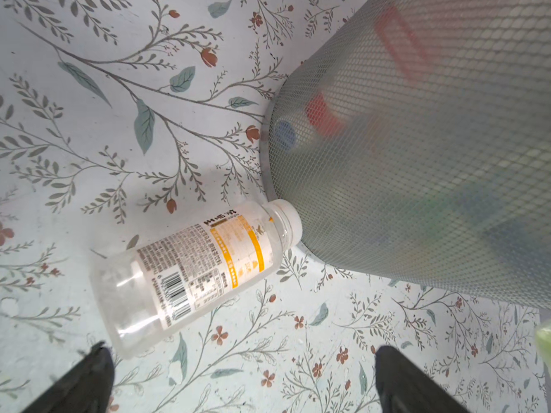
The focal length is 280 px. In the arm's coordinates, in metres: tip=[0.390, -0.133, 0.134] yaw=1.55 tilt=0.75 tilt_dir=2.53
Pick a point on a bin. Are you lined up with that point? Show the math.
Bin: pixel (476, 151)
Spot straight below the gripper: (183, 315)
Offset right in the picture ~ 0.099 m
Offset up in the picture ~ 0.076 m
Picture right, in the arm's axes = (cos(yaw), sin(yaw)) = (cos(1.55), sin(1.55)) = (0.021, 1.000)
Picture up, in the arm's axes = (-sin(yaw), cos(yaw)) = (-1.000, 0.021)
Move = offset right * picture right + offset up * picture up = 0.099 * (0.021, 1.000) + 0.076 * (-1.000, 0.021) = (-0.074, 0.101) m
Goal = tip + move = (0.390, -0.133) + (-0.074, 0.101) = (0.316, -0.032) m
Length of the move = sqrt((-0.074)**2 + 0.101**2) = 0.125 m
Lined up (within 0.02 m)? 0.125 >= 0.02, so no
